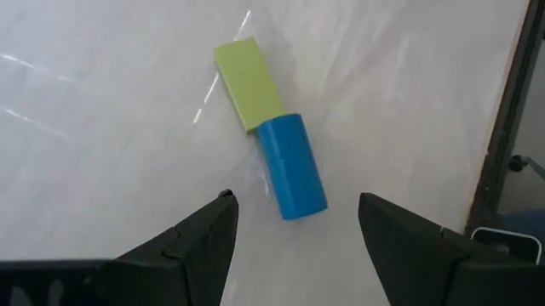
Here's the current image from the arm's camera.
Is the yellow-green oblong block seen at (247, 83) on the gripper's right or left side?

That's left.

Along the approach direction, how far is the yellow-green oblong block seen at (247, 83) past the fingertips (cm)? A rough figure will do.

Close to 9cm.

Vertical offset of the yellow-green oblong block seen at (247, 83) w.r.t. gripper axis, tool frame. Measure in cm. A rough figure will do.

4cm up relative to the gripper axis.

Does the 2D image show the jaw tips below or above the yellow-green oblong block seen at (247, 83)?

In the 2D image, the jaw tips are below the yellow-green oblong block seen at (247, 83).

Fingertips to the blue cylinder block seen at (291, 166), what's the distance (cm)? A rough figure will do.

Looks like 6cm.

